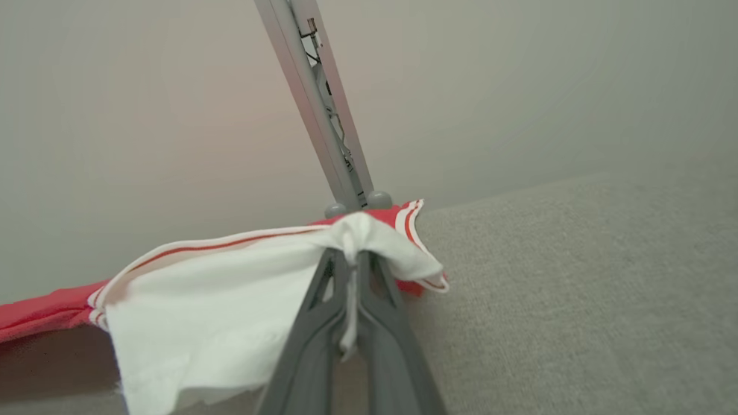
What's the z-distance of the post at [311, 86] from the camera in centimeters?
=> 48.0 cm
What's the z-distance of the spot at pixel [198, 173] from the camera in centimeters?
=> 54.4 cm
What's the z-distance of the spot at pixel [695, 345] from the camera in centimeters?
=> 19.5 cm
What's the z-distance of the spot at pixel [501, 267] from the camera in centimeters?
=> 27.1 cm
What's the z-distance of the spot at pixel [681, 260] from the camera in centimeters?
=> 24.0 cm
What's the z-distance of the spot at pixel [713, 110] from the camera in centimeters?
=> 47.9 cm
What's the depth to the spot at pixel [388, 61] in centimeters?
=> 46.3 cm
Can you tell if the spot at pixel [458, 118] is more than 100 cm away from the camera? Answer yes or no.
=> No
